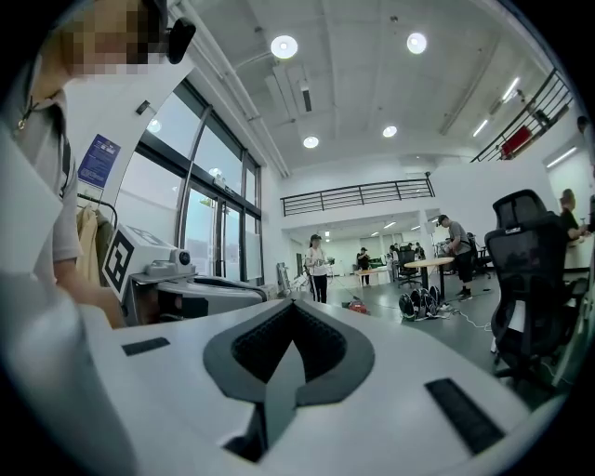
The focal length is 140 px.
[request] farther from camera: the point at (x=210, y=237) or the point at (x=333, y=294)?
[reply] The point at (x=333, y=294), it's more distant.
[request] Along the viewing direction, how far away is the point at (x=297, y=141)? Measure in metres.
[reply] 4.91 meters, roughly.
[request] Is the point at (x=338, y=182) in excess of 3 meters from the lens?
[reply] yes
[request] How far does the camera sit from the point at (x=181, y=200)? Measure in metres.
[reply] Its depth is about 1.82 meters.
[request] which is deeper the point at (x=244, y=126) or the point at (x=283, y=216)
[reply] The point at (x=283, y=216), it's more distant.
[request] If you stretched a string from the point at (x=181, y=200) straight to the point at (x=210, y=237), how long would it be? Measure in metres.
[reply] Roughly 0.87 meters in a straight line.
